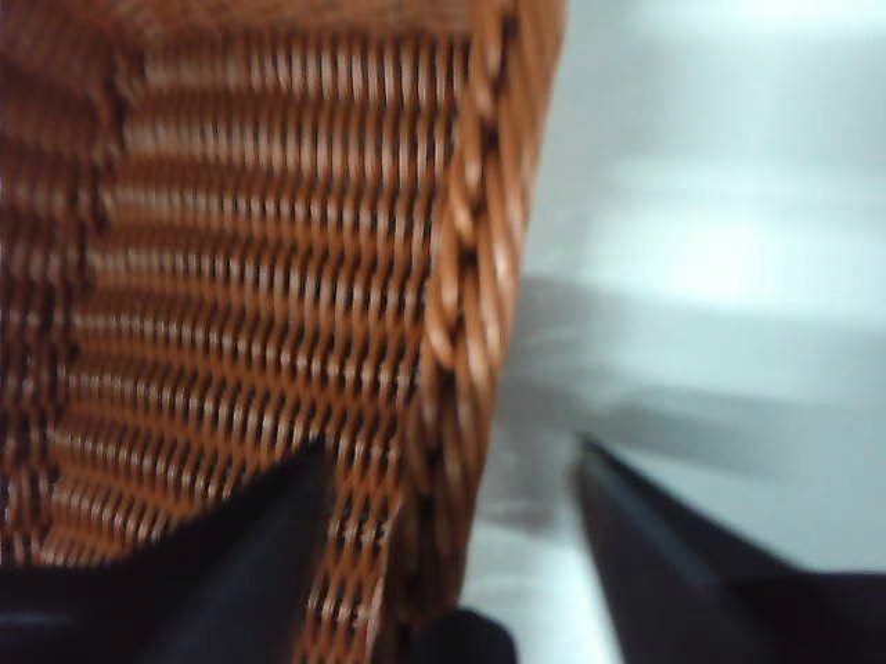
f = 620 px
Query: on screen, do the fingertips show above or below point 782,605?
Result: Above
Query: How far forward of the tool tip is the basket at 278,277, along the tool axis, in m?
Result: 0.081m
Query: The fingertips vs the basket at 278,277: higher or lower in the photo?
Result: Lower
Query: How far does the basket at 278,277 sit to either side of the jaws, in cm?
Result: Left 5.5cm
